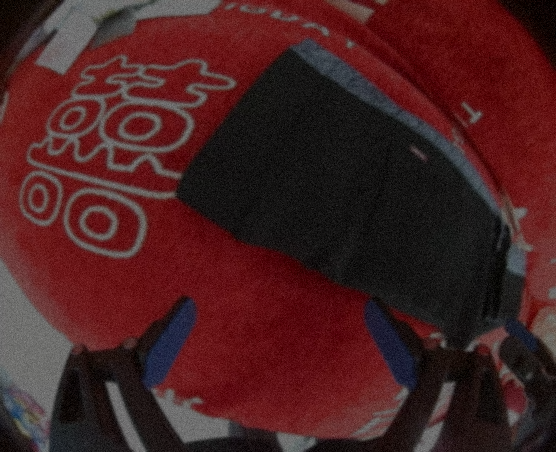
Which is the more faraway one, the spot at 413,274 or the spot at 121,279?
spot at 413,274
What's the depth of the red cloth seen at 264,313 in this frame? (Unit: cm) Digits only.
15.2
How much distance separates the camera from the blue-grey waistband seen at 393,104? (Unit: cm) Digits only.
16.0
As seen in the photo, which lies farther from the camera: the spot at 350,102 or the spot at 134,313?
spot at 350,102
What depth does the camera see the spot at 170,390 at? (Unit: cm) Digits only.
13.5
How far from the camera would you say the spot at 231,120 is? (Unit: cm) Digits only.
13.6
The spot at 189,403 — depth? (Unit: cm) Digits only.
13.8
